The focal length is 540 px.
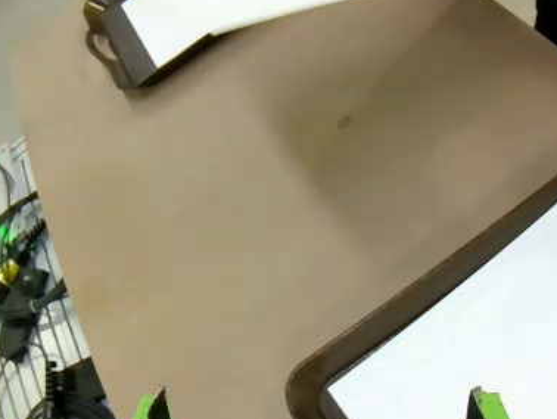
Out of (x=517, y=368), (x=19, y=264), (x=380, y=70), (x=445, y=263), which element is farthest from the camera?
(x=19, y=264)

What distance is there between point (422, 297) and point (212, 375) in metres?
0.20

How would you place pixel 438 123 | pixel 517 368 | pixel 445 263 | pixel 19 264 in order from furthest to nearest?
pixel 19 264 → pixel 438 123 → pixel 445 263 → pixel 517 368

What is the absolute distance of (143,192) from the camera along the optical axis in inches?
23.64

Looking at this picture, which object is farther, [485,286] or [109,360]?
[109,360]

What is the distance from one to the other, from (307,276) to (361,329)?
79mm

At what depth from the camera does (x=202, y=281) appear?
0.52 metres

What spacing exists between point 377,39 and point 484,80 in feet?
0.44

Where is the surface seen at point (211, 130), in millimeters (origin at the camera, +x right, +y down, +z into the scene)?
(-76, -90, 602)

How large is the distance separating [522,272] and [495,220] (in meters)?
0.06

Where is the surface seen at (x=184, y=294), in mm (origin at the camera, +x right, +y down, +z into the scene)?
(-93, 83, 520)

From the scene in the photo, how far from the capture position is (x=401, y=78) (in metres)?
0.54

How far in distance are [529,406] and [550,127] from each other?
0.25m

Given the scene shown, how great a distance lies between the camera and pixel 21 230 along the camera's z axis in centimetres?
80.3

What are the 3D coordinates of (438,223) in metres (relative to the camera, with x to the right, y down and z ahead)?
(0.139, 0.011, 0.454)

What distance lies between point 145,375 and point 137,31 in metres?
0.49

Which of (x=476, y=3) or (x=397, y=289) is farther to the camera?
(x=476, y=3)

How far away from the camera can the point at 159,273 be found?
1.778 ft

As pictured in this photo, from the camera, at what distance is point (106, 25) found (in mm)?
781

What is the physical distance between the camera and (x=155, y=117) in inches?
25.58

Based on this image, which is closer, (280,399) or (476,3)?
(280,399)

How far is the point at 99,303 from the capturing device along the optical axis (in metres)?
0.56

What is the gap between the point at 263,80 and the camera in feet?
2.00
